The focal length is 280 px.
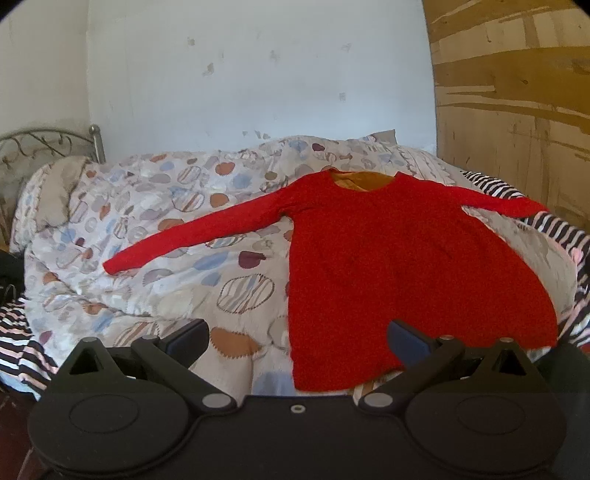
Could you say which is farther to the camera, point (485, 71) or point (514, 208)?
point (485, 71)

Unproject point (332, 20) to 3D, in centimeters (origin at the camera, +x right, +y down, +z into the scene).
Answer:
(20.2, -141.0, 119.9)

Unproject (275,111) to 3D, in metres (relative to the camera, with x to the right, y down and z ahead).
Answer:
(-0.140, -0.854, 1.485)

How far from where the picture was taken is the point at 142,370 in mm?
80

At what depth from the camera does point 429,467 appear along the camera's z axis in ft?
0.118

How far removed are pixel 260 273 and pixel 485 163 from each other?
1.260m

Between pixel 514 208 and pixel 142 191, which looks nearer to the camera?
pixel 514 208

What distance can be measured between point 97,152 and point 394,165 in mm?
1918

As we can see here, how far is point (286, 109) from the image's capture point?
148.2 centimetres

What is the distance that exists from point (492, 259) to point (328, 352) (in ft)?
0.824

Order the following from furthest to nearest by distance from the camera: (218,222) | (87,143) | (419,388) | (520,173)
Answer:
(87,143)
(520,173)
(218,222)
(419,388)

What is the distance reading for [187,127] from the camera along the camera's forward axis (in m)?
1.510

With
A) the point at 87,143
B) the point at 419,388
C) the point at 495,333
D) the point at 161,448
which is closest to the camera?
the point at 161,448

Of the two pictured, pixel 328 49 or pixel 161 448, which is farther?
pixel 328 49

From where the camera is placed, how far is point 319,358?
26.6cm

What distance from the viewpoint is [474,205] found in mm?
551

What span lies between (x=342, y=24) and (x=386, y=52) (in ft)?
1.044

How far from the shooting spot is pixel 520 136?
0.761m

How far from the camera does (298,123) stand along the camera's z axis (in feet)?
4.988

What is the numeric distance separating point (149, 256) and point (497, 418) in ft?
1.826

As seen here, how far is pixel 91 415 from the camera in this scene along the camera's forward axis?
0.141 feet

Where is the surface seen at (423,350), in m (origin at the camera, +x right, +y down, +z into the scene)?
(0.051, 0.039, 0.100)

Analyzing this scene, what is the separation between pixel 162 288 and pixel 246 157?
0.554m
